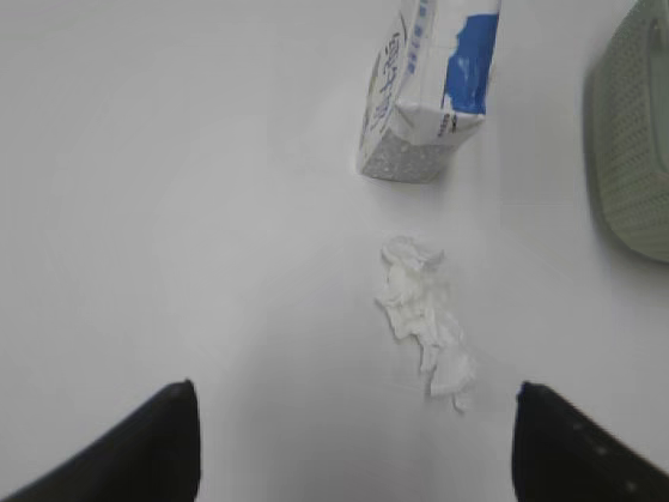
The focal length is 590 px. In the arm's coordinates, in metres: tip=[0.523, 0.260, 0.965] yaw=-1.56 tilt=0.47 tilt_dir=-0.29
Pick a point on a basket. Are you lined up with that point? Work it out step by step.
Basket: pixel (658, 89)
Where the gripper would land: (296, 361)
Gap right in the image ≈ 0.151 m
Gap up in the image ≈ 0.126 m
Image right, in the arm's axes = (cos(yaw), sin(yaw)) = (cos(-1.56), sin(-1.56)) = (0.011, -1.000)
Image up, in the arm's axes = (-sin(yaw), cos(yaw)) = (1.000, 0.011)
Move = gap right × image right + gap up × image up = 0.151 × (0.011, -1.000) + 0.126 × (1.000, 0.011) = (0.128, -0.150) m
Goal = tip + move = (0.523, 0.260) + (0.128, -0.150) = (0.651, 0.110) m
Length of the move = √(0.128² + (-0.150)²) = 0.197 m
Lined up (within 0.02 m)? 0.197 ≥ 0.02, so no
